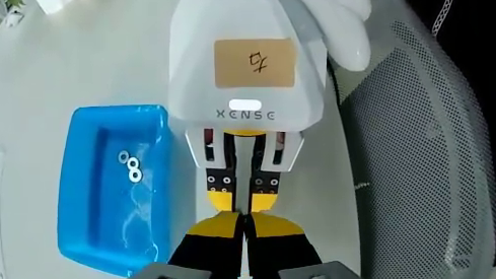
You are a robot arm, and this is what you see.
Judging by depth from the camera, is the blue container at [112, 217] closer or farther than the tan rectangular paper sticker?
Answer: farther
which direction does the blue container at [112, 217] need to be dragged to reach the tan rectangular paper sticker, right or left?
Answer: right
Vertical direction only, in the image: which way is the tan rectangular paper sticker from the blue container at [112, 217], up or down?
Answer: up
